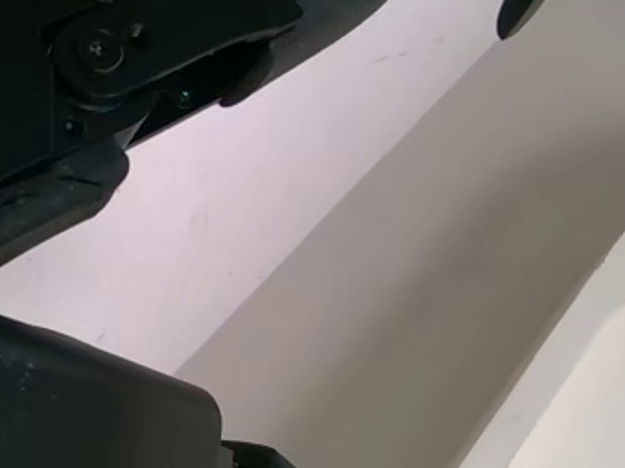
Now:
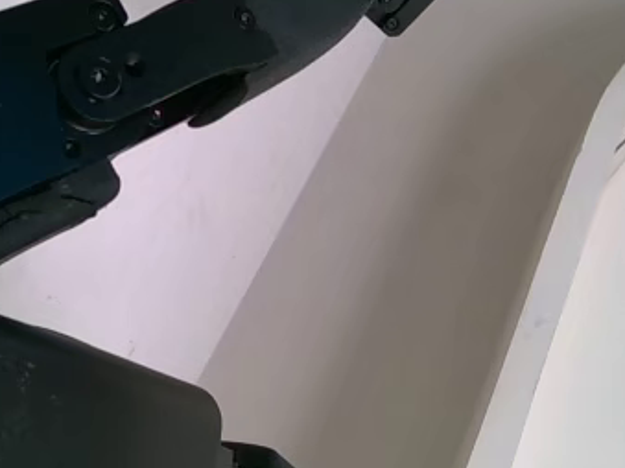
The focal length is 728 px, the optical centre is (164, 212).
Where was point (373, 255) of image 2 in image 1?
[369, 311]
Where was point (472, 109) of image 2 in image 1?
[506, 195]
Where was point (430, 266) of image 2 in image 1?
[423, 337]
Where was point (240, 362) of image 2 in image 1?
[211, 380]
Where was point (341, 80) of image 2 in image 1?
[381, 131]
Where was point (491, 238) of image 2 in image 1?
[490, 326]
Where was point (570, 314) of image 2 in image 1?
[549, 421]
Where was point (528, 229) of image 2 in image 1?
[529, 326]
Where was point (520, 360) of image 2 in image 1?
[486, 452]
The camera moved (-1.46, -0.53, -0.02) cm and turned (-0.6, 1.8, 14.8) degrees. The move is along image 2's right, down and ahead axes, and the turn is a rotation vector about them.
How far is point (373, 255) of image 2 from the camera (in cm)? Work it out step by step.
Same point in image 1: (369, 311)
Lens distortion: small
With the camera's turn undone = (369, 311) rotated by (0.6, -1.8, -14.8) degrees = (362, 250)
Disparity in x = 362 − 373 = -11 px
Pixels from centre = 362 − 164 = 198 px
Depth = (focal length × move right − pixels from centre × move ahead) ÷ disparity = (728 × (-1.46) − 198 × (-0.02)) ÷ (-11) = (-1062.88 − (-3.96)) ÷ (-11) = -1058.92 ÷ (-11) = 96.3 cm
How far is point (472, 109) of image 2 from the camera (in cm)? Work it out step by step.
Same point in image 1: (506, 195)
Lens distortion: small
With the camera's turn undone = (506, 195) rotated by (0.6, -1.8, -14.8) degrees = (463, 105)
Disparity in x = 463 − 472 = -9 px, too small to triangulate
Estimated depth ≈ 102.8 cm
